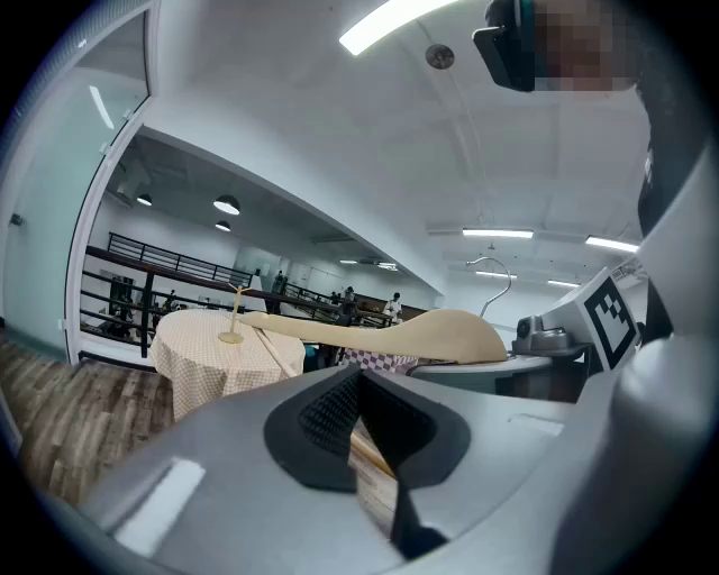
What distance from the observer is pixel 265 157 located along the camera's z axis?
58.03 inches

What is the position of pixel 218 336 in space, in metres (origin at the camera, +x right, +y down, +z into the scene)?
(-0.869, 0.313, 0.849)

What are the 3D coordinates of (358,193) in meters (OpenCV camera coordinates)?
(-0.005, -1.527, 2.601)

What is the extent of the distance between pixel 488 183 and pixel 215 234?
8716mm

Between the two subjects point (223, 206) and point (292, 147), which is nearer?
point (292, 147)

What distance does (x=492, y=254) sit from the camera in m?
4.49

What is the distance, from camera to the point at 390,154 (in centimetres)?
248.8

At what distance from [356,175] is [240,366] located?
2950mm

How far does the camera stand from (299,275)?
809.9 cm

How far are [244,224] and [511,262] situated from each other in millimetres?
9833

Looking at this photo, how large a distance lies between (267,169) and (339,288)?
6.33 meters

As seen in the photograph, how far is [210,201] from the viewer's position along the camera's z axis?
474.4 cm

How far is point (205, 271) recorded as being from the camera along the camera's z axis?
17.648 feet

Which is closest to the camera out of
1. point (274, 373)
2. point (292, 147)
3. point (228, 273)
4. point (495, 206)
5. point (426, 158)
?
point (274, 373)

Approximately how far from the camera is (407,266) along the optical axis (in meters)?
3.89

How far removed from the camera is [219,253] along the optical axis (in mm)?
5720

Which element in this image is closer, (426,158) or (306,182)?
(306,182)

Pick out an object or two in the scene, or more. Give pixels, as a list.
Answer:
- hanger [426,335]
